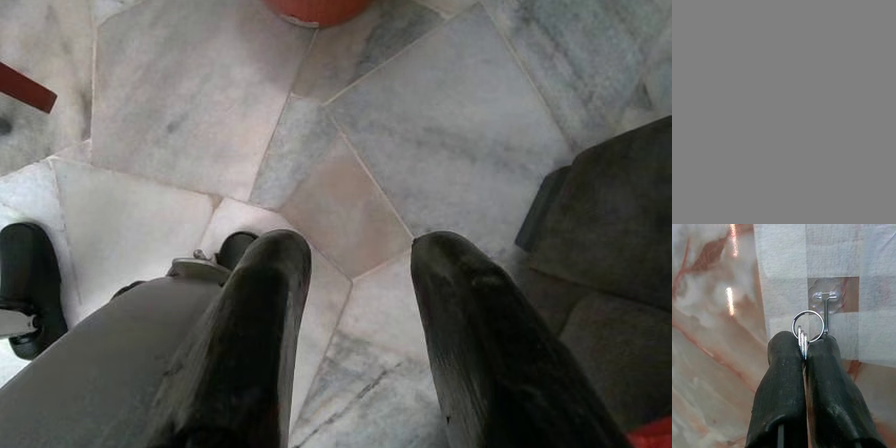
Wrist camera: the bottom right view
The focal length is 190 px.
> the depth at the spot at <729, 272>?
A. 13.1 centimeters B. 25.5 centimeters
A. 13.1 centimeters
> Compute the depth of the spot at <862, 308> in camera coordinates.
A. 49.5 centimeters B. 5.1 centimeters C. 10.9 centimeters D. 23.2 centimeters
C. 10.9 centimeters
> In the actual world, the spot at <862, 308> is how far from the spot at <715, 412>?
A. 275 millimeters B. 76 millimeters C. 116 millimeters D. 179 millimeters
D. 179 millimeters
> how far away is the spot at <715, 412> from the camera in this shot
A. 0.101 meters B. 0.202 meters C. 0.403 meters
B. 0.202 meters
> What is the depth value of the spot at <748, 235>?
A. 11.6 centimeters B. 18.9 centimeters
A. 11.6 centimeters
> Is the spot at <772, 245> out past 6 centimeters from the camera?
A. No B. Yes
B. Yes
